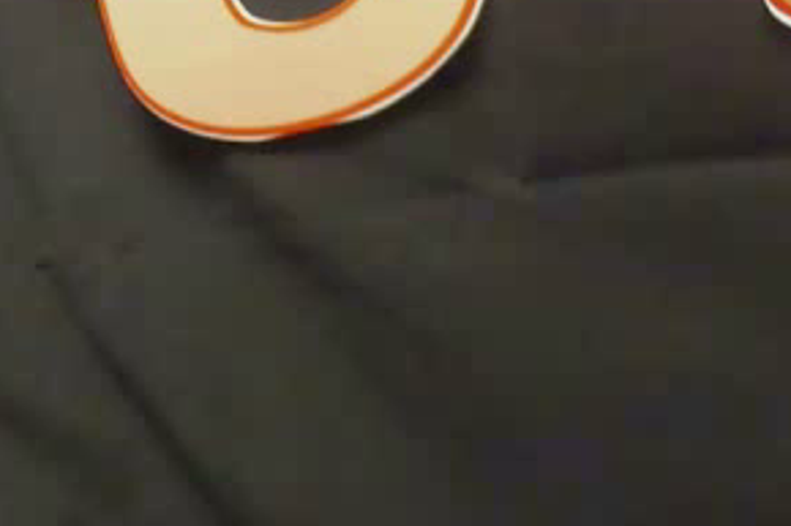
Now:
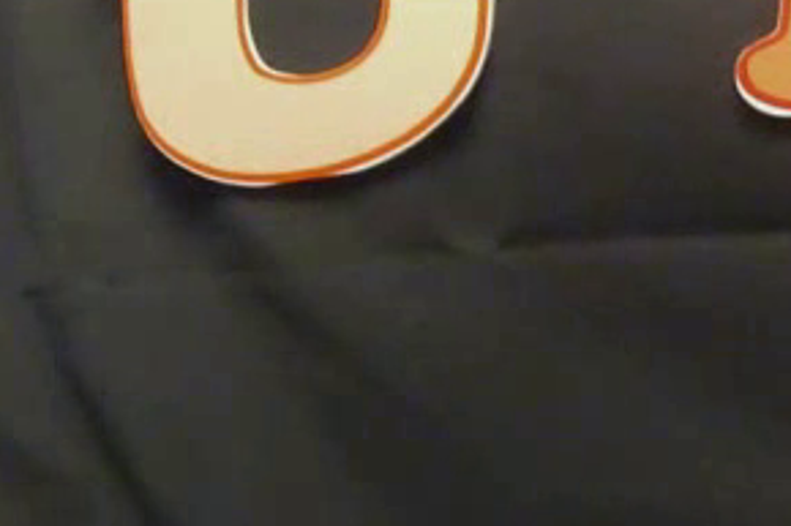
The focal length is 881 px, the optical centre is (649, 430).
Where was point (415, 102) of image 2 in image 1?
[417, 39]
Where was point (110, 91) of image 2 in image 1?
[93, 57]
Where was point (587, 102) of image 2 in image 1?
[604, 25]
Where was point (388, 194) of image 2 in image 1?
[400, 138]
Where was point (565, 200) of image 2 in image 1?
[590, 131]
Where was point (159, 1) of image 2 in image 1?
out of view
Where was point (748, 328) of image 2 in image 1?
out of view
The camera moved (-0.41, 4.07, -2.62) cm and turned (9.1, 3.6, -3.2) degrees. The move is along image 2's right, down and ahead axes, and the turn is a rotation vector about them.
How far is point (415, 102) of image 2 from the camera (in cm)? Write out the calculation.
Match in image 1: (417, 39)
Lens distortion: too large to triangulate
Depth by eye: about 49.5 cm
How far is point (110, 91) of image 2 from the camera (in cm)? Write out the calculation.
Match in image 1: (93, 57)
Lens distortion: too large to triangulate
Depth by eye: about 50.4 cm
